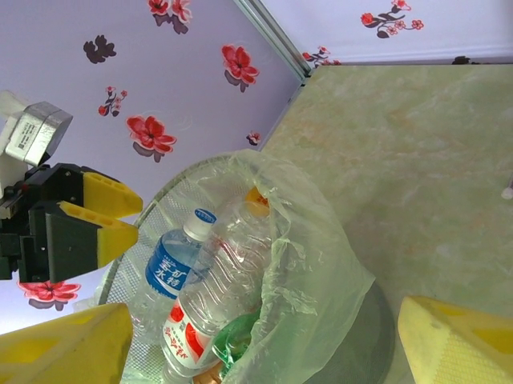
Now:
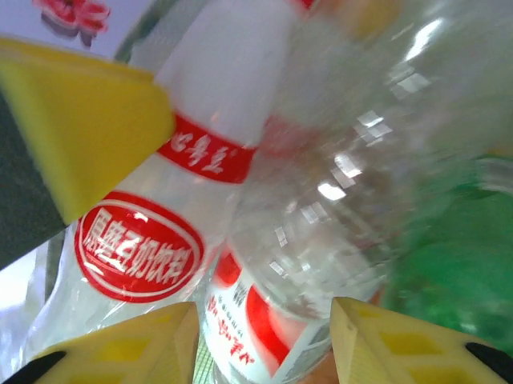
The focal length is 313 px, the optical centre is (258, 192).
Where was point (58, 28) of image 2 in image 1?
[141, 151]
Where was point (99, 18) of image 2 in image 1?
[168, 145]
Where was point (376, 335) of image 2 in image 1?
on the gripper
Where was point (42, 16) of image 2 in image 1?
[133, 144]
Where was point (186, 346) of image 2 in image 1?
on the gripper
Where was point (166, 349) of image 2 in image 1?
on the gripper
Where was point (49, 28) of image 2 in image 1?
[136, 151]
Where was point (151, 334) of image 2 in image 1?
on the gripper
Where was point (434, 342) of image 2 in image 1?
on the gripper
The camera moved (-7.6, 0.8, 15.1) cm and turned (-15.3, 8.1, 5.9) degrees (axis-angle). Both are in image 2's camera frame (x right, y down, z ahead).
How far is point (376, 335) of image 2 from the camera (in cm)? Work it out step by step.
Same point in image 1: it moves with the camera, so can't triangulate
Depth by eye ≈ 6.8 cm
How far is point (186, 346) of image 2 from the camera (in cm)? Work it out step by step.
Same point in image 1: it moves with the camera, so can't triangulate
Depth by eye ≈ 8.1 cm
